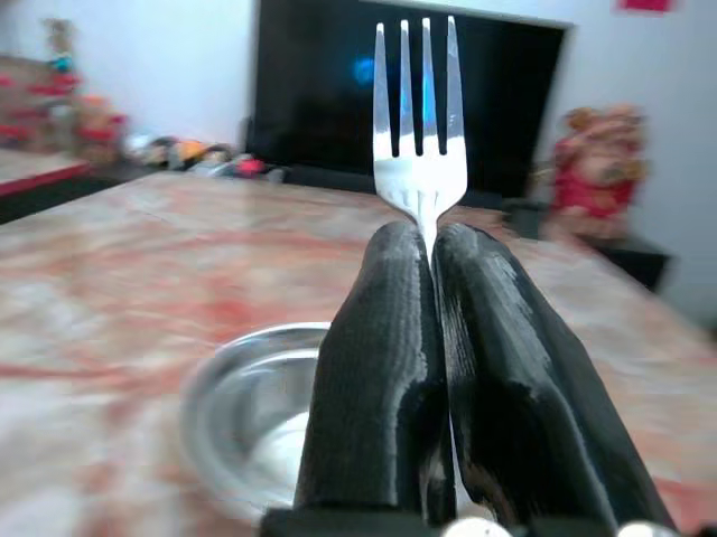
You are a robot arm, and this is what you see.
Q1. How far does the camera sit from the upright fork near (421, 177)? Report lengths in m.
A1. Looks like 0.113 metres.

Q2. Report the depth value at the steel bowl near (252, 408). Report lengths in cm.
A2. 26.1 centimetres from the camera.

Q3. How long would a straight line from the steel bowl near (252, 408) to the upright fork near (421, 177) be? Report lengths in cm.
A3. I'd say 19.7 centimetres.

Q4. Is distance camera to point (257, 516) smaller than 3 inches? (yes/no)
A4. No.

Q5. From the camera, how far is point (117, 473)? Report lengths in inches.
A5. The camera is 9.4 inches from point (117, 473).

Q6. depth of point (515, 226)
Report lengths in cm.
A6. 84.5 centimetres, roughly.

